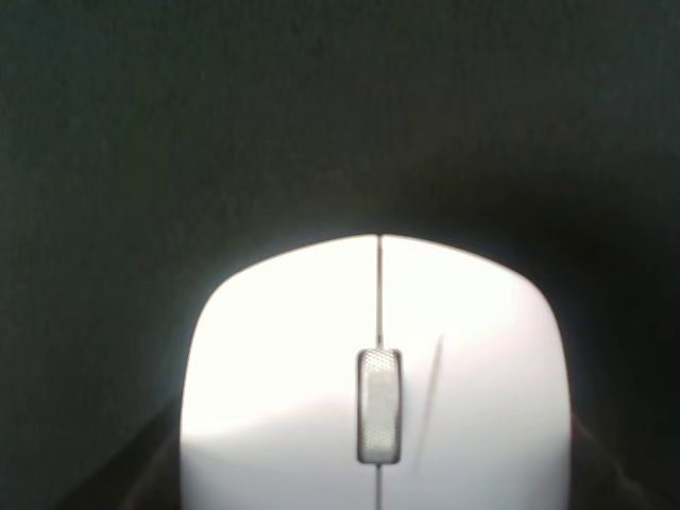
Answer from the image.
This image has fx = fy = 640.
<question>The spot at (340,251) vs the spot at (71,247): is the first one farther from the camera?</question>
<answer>No</answer>
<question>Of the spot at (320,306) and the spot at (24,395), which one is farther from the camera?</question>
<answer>spot at (24,395)</answer>
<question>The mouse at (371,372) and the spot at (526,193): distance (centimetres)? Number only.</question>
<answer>5.9</answer>
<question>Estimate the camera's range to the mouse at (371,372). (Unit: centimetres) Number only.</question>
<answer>9.0</answer>
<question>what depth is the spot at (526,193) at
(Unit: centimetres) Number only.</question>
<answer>13.0</answer>
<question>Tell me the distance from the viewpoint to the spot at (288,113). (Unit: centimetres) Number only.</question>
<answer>12.2</answer>
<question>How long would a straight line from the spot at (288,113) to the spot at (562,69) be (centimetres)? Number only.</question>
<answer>5.2</answer>
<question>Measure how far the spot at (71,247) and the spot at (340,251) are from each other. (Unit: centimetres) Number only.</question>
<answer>6.0</answer>
